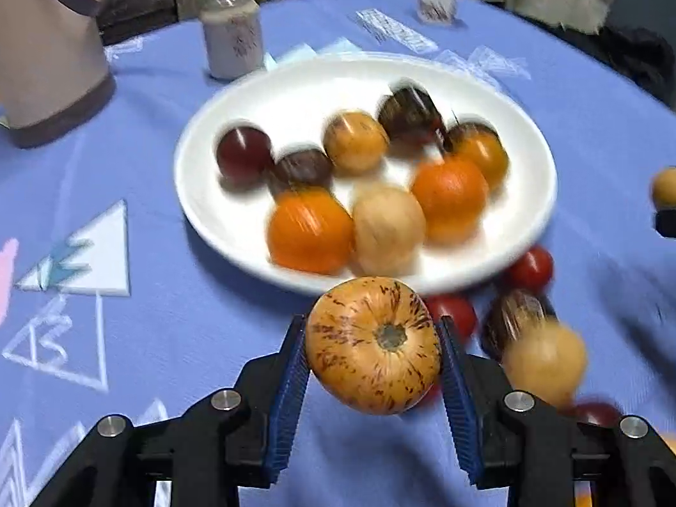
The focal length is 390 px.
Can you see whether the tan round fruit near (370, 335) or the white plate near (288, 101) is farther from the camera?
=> Farther: the white plate
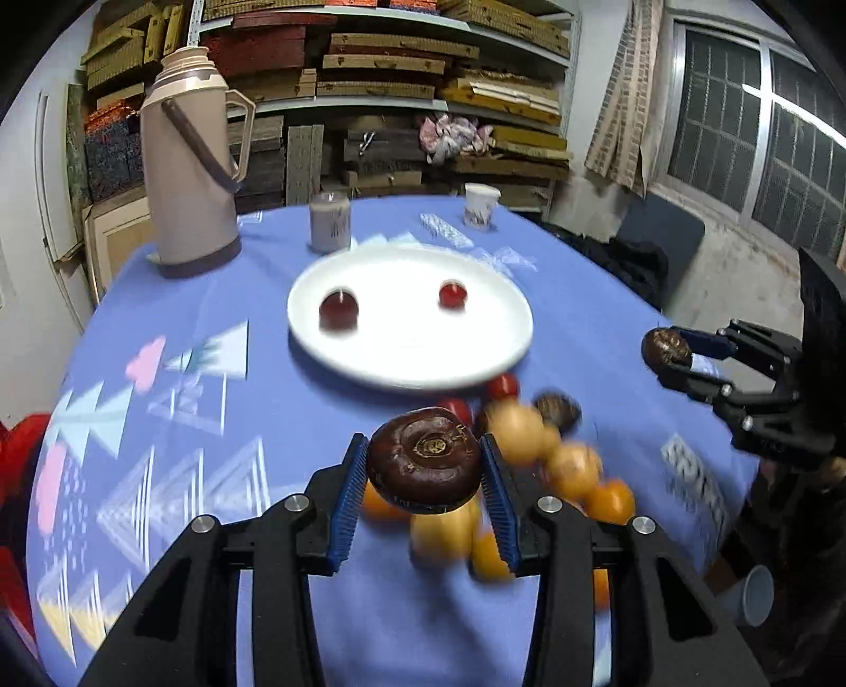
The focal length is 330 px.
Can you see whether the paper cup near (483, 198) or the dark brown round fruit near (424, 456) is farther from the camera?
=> Farther: the paper cup
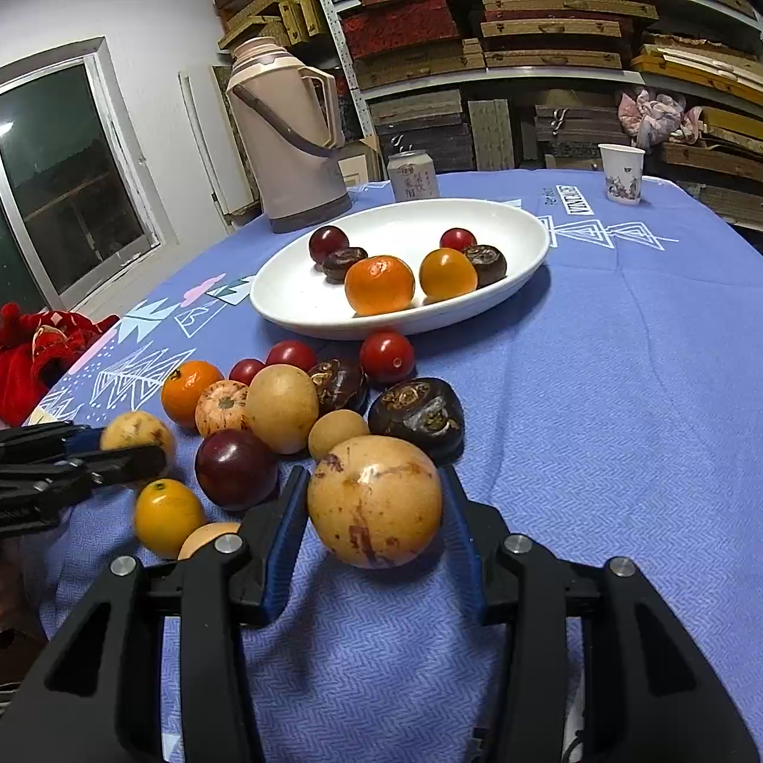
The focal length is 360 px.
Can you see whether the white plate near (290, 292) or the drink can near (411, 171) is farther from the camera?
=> Farther: the drink can
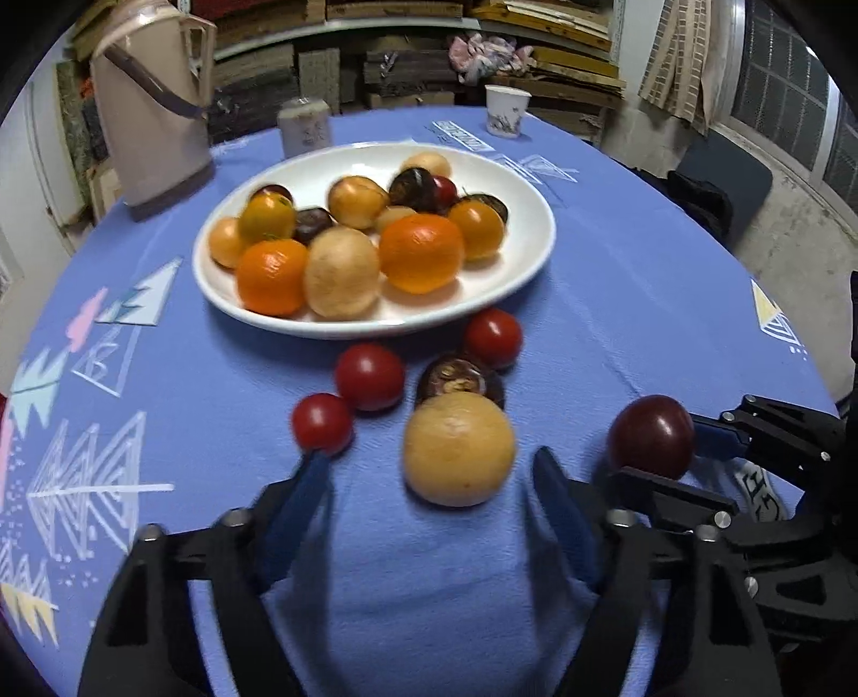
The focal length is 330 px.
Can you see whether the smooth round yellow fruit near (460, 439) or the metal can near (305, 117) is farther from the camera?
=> Farther: the metal can
